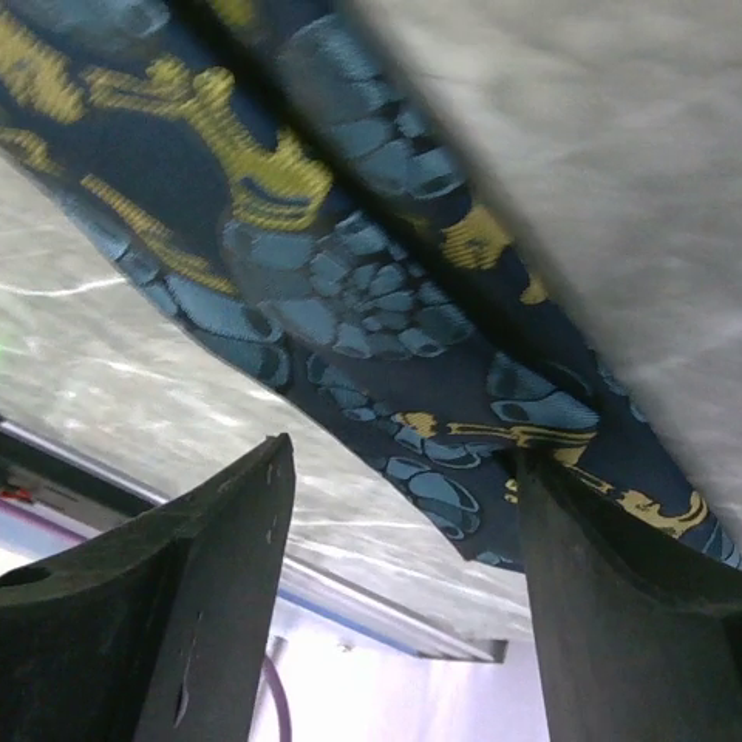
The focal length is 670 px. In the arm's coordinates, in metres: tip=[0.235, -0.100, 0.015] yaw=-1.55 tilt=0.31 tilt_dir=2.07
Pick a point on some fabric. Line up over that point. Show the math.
Fabric: pixel (212, 124)
Where the gripper would land: (402, 452)
Error right in the picture ≈ -0.023 m
Error up in the picture ≈ 0.080 m
Picture right, in the arm's axes = (cos(yaw), sin(yaw)) = (cos(-1.55), sin(-1.55)) = (0.021, -1.000)
Picture up, in the arm's axes = (-sin(yaw), cos(yaw)) = (1.000, 0.021)
Move = error right · picture right + error up · picture up = -0.023 · (0.021, -1.000) + 0.080 · (1.000, 0.021) = (0.080, 0.025) m
Goal = tip + move = (0.235, -0.100) + (0.080, 0.025) = (0.315, -0.075) m
Length of the move = √(0.080² + 0.025²) = 0.084 m
Lined up to begin with (within 0.02 m)? 0.084 ≥ 0.02, so no
